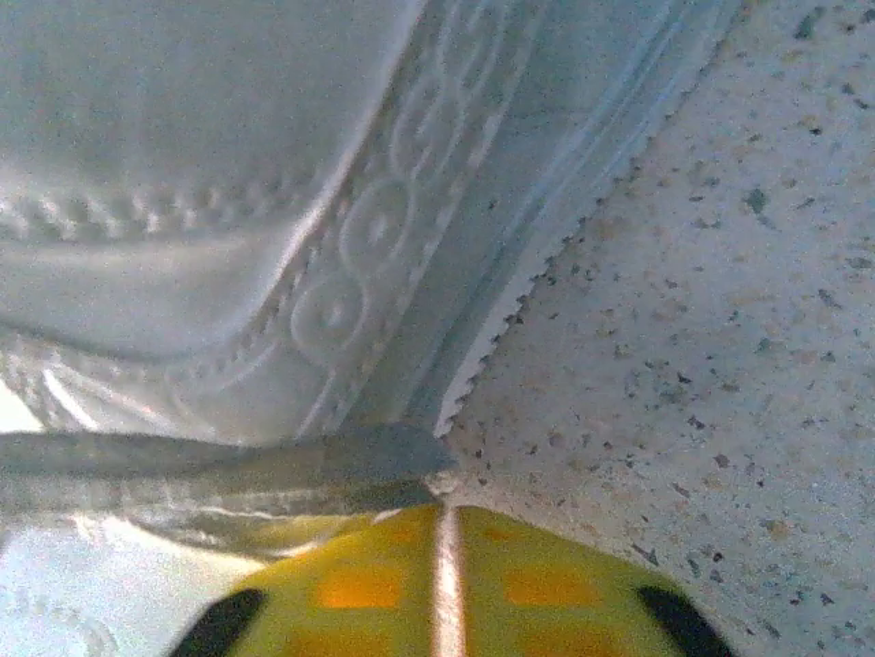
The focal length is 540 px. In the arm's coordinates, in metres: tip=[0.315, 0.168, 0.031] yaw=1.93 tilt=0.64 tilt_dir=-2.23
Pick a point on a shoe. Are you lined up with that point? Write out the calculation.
Shoe: at (280, 212)
Going straight down, the gripper lands at: (485, 504)
Gap right in the image ≈ -0.033 m
Gap up in the image ≈ 0.060 m
Image right, in the arm's axes = (cos(yaw), sin(yaw)) = (cos(1.93), sin(1.93)) = (-0.352, 0.936)
Image up, in the arm's axes = (-sin(yaw), cos(yaw)) = (-0.936, -0.352)
Move = gap right * image right + gap up * image up = -0.033 * (-0.352, 0.936) + 0.060 * (-0.936, -0.352) = (-0.045, -0.052) m
Goal = tip + move = (0.315, 0.168) + (-0.045, -0.052) = (0.270, 0.116) m
Length of the move = sqrt((-0.045)^2 + (-0.052)^2) = 0.069 m
Lined up (within 0.02 m)? 0.069 >= 0.02, so no
